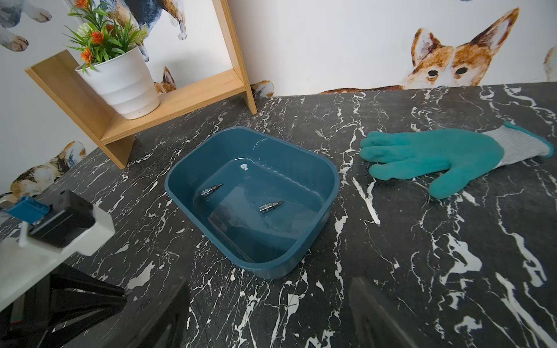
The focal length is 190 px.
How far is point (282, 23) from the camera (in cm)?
46.9
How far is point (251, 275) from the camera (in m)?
0.246
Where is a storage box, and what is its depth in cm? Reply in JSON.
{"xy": [271, 267], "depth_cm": 18.2}
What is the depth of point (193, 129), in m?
0.539
